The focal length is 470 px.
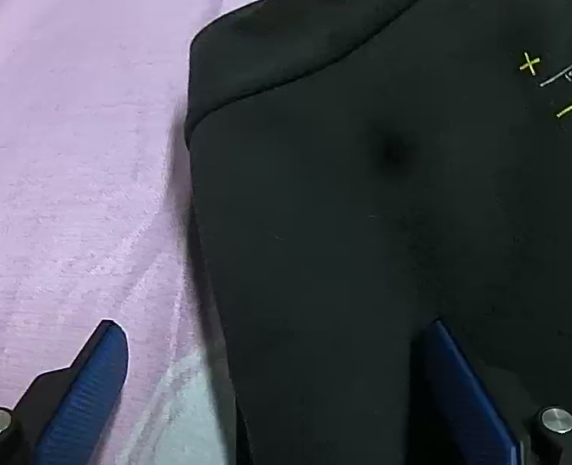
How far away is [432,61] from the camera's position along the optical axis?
13.0cm

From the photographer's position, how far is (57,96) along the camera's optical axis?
201 millimetres

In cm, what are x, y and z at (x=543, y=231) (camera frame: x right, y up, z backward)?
(6.7, -0.1, -11.1)

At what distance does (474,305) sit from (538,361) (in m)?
0.02

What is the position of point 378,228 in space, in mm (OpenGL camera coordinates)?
(25, 1, -128)

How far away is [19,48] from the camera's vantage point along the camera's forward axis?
0.22 metres

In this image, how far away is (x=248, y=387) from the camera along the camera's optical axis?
110 mm

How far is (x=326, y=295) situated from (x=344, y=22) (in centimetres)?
9.2

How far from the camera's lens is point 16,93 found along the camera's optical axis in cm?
20.1

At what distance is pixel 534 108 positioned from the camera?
114mm

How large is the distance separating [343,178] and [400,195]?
0.02 m

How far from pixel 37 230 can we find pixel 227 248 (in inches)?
3.29

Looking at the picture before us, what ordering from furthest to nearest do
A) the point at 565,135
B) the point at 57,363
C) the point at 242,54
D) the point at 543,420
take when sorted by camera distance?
the point at 242,54 > the point at 57,363 > the point at 565,135 > the point at 543,420

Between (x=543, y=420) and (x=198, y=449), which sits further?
(x=198, y=449)

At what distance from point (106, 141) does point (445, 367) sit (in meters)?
0.16

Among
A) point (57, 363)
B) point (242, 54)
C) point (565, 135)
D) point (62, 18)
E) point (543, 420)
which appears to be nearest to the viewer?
point (543, 420)

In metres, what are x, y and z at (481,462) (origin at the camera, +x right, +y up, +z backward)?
(0.035, -0.042, -0.073)

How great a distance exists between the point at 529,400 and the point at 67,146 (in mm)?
188

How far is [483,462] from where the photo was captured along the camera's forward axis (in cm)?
7.3

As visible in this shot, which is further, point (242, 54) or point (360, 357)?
point (242, 54)

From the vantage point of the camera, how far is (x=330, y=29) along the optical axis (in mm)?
150

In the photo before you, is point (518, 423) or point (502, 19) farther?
point (502, 19)

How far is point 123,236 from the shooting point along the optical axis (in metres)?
0.16
